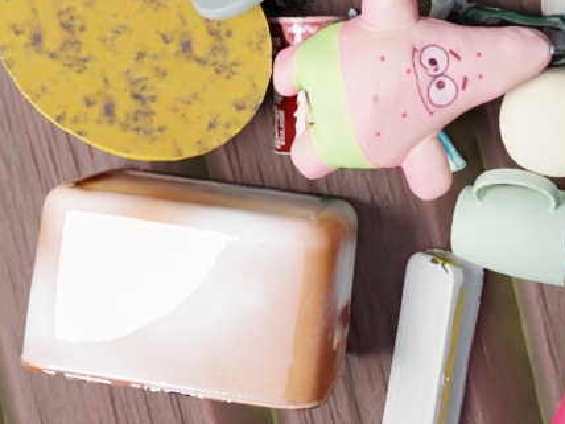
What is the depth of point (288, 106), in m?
1.04
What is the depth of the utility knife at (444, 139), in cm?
109.8
